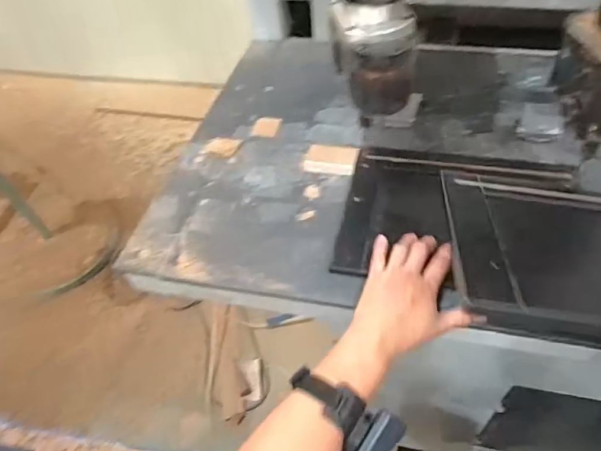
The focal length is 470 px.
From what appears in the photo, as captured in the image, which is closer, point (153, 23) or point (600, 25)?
point (600, 25)

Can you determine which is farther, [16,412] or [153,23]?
[153,23]

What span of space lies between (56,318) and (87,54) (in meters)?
1.286

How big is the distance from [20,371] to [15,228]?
46.9cm

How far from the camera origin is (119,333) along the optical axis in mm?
1402

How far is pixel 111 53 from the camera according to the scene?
2187 millimetres

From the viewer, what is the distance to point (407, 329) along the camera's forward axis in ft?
1.494

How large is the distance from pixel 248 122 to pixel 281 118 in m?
0.053

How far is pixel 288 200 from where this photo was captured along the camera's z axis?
0.636m

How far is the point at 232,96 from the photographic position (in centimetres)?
79.2

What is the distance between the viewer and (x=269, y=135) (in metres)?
0.724

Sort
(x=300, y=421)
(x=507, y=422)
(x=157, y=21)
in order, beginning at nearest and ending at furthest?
(x=300, y=421), (x=507, y=422), (x=157, y=21)

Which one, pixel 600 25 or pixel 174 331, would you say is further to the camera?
pixel 174 331

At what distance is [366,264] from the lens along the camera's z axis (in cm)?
53.5

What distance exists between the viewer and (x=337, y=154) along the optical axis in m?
0.656

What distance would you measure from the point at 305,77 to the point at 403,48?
0.328 m

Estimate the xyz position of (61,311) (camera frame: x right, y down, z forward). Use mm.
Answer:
(-714, 263, 1444)

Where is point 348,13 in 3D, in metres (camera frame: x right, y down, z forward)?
(0.052, -0.223, 0.513)

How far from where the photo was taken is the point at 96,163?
6.356ft

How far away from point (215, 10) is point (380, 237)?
1812 millimetres

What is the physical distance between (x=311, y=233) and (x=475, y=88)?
15.51 inches

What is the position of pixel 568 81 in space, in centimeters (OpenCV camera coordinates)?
(30.0, -15.9, 52.1)

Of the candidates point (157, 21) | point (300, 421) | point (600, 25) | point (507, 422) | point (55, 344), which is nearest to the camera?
point (300, 421)
